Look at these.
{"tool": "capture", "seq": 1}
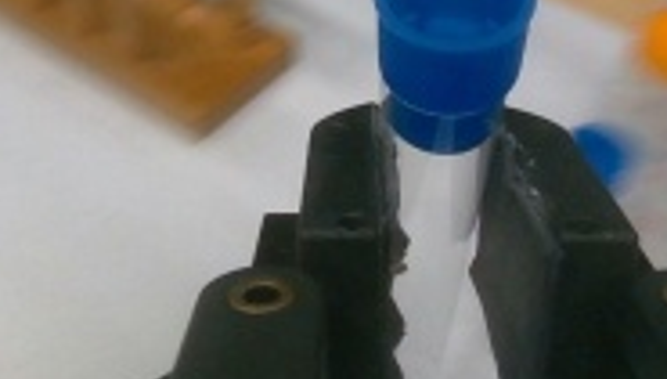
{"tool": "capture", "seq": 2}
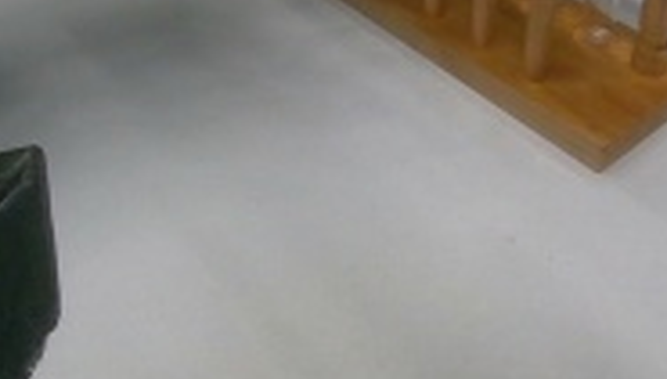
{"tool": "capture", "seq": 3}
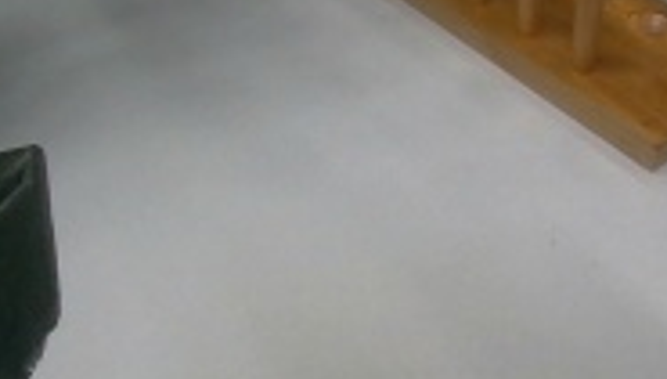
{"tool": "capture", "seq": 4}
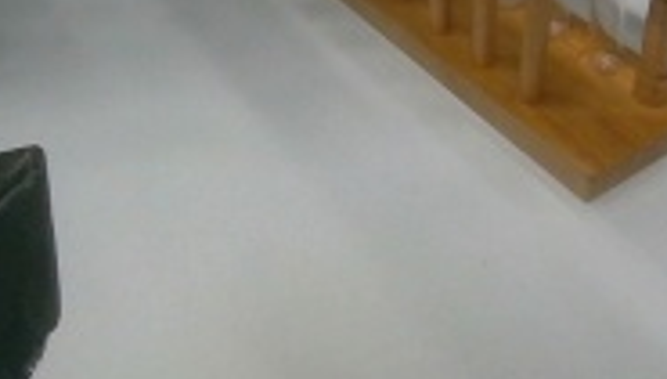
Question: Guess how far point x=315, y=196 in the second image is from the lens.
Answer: 301 millimeters

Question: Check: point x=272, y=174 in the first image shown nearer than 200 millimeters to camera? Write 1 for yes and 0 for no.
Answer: 0

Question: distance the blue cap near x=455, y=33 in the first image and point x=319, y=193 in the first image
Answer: 21 millimeters

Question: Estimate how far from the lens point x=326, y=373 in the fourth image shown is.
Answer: 254 millimeters

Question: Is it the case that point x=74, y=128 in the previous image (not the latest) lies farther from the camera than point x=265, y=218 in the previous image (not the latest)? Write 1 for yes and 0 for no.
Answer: 1

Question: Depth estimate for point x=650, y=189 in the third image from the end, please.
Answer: 292 millimeters

